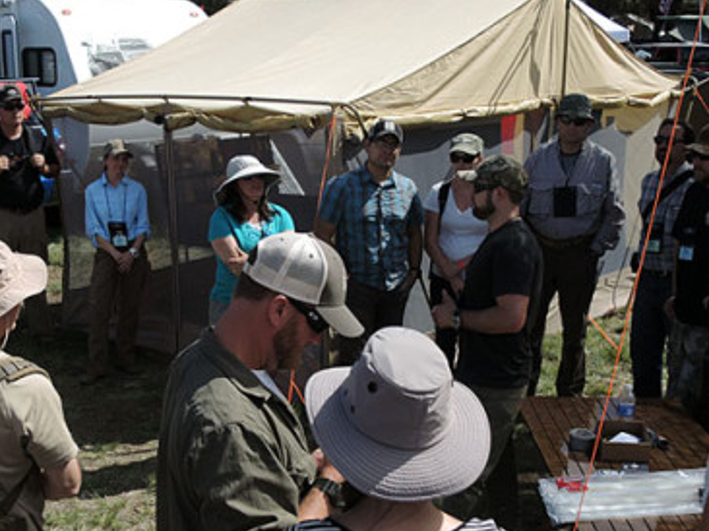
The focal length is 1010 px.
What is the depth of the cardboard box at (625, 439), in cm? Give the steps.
Opposite edges: (596, 445), (654, 445)
True size: about 24.5 cm
Size in pixels = 654 - 596 = 58 px
Depth = focal length * true size / size in pixels = 1010 * 24.5 / 58 = 426.6 cm
